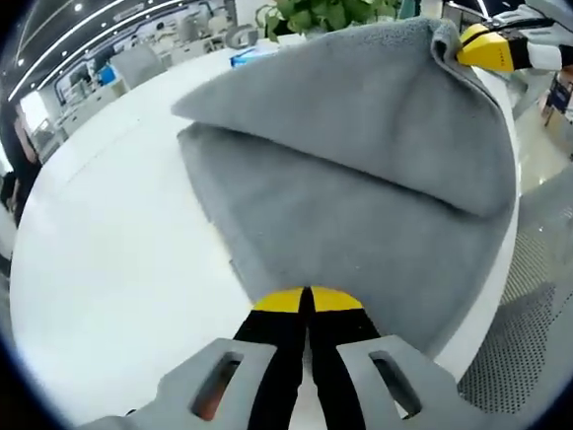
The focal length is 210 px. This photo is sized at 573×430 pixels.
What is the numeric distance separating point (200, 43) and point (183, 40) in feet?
2.422

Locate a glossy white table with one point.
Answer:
[107,256]

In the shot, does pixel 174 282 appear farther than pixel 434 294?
Yes

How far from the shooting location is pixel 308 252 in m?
0.135

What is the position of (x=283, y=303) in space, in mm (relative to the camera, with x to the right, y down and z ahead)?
(-2, 43, 96)

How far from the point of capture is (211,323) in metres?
0.117

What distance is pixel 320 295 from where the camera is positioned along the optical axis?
0.101 metres

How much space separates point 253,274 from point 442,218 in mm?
150

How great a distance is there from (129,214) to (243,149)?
14.5cm

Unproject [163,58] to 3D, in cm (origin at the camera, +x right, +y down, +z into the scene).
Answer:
(-143.3, -168.6, 153.2)

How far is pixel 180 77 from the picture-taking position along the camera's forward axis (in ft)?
1.640

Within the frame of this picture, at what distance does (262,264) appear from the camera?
13.5cm

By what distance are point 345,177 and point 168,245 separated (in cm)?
16.1

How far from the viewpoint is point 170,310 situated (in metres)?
0.123

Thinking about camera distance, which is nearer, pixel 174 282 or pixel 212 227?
pixel 174 282

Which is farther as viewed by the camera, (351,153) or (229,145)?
(229,145)

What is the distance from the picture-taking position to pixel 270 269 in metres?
0.132

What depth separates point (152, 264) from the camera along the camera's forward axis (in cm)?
14.5
